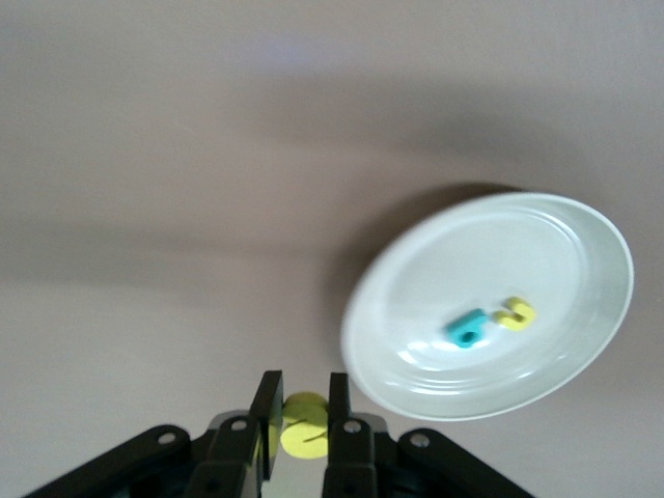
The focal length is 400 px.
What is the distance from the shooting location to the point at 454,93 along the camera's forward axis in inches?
8.54

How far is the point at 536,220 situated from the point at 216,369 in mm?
249

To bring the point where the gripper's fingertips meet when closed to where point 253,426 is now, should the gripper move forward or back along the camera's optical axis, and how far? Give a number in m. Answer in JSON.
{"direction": "back", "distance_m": 0.046}

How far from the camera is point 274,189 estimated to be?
9.23 inches

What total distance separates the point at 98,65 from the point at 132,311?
153mm

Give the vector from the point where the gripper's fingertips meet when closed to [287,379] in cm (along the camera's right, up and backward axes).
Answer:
(-2.6, -4.1, -15.2)

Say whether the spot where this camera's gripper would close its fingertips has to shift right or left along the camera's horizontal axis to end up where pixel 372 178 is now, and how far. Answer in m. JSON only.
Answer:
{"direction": "right", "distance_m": 0.033}

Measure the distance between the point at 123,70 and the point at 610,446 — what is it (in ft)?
1.751

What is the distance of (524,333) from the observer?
1.015ft

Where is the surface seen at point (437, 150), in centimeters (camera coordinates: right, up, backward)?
(6.0, 5.8, -23.2)

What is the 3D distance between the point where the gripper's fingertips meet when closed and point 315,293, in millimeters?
116

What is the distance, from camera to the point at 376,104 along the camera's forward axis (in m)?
0.216

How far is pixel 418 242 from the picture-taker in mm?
251

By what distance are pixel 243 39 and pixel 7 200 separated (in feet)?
0.523

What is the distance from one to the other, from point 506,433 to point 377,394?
0.171 m

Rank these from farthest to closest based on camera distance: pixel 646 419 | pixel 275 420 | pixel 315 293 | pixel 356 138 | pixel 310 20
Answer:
pixel 646 419 > pixel 315 293 > pixel 356 138 > pixel 310 20 > pixel 275 420

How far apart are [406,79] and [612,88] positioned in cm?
12.0

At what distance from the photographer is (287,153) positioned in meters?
0.224

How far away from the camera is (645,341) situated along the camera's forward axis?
336 millimetres

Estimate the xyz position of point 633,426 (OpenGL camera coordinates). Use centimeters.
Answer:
(29.9, -17.7, -39.8)

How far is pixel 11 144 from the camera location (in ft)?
0.680

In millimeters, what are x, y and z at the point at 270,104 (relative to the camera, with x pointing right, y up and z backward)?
(-34, 77, -210)

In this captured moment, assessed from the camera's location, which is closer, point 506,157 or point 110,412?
point 506,157

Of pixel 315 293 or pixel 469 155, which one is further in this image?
pixel 315 293

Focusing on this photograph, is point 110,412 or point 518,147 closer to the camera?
point 518,147

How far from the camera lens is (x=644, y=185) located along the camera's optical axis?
25.8cm

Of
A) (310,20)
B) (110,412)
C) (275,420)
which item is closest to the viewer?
(275,420)
